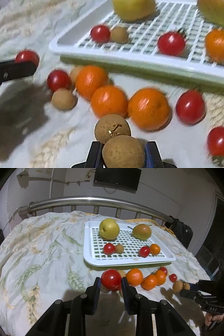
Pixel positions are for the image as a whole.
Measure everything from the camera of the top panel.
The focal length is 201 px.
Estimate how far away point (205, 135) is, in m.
0.169
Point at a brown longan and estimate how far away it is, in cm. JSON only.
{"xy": [123, 156], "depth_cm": 10.9}
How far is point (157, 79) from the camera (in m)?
0.229
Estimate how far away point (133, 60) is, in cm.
20.7
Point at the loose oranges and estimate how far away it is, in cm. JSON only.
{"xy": [149, 110], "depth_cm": 17.0}
